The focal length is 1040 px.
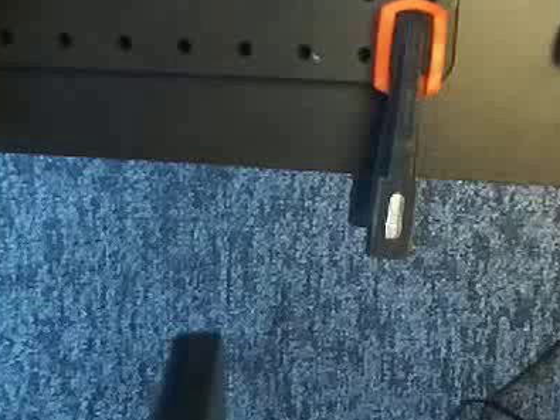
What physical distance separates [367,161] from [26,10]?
15.6 centimetres

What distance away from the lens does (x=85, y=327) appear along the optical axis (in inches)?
48.81

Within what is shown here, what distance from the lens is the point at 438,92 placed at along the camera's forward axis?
45.5 cm

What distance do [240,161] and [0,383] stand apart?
2.921 feet

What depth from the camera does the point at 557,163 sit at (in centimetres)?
46.2

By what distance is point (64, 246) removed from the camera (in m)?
1.226

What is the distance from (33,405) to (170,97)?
35.05 inches

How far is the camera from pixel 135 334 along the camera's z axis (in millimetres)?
1239

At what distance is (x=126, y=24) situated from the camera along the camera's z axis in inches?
17.37

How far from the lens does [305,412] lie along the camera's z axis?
1.244 m

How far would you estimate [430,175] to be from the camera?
18.26 inches

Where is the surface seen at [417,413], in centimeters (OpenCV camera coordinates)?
(16.6, 24.6, 123.7)

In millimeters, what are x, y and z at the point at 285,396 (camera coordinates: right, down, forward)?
(7, 225, 1242)

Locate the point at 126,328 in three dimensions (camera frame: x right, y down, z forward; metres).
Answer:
(-0.181, 0.141, 1.238)

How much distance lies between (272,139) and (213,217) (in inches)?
29.98

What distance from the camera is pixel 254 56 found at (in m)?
0.442
